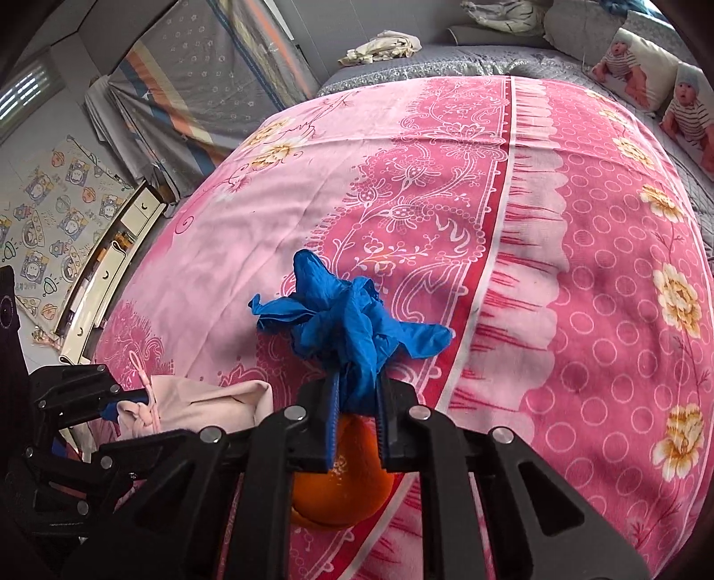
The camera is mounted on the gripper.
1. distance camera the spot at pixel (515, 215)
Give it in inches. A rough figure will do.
6 inches
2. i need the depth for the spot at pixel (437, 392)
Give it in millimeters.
117 millimeters
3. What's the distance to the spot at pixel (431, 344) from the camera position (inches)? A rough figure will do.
5 inches
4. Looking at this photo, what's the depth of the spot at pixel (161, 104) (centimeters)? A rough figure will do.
139 centimeters
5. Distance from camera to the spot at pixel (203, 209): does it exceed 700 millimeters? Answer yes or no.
no
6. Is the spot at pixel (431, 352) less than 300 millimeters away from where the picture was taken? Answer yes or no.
yes
